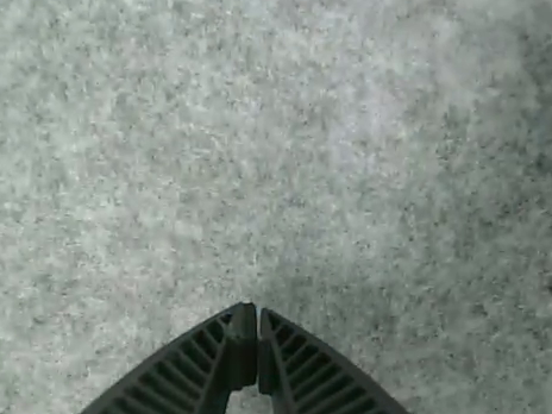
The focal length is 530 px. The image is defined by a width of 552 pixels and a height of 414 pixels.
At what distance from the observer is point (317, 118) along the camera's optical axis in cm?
14.6

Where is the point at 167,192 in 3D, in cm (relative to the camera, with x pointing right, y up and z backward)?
(-2.9, 0.4, -14.3)

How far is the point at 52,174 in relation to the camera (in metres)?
0.144

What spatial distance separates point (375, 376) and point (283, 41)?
9.3 centimetres

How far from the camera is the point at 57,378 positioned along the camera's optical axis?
0.137m

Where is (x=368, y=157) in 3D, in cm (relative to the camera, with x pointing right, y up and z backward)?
(2.5, 1.3, -14.4)

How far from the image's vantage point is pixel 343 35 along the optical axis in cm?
14.9

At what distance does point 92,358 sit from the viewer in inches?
5.41

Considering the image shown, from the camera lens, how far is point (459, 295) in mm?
138

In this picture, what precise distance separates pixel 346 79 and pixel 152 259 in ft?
0.233

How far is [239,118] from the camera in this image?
5.75 inches

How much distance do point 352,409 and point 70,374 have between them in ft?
0.260

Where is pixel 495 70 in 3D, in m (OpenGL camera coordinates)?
(0.060, 0.037, -0.147)

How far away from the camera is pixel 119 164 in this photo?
0.145 meters

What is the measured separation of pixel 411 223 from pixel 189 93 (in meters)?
0.069

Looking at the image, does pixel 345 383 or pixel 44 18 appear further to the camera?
pixel 44 18

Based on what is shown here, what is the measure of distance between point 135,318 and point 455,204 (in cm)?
8.9

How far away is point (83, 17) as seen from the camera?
151mm

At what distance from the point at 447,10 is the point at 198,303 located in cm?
10.5

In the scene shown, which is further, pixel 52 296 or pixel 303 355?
pixel 52 296
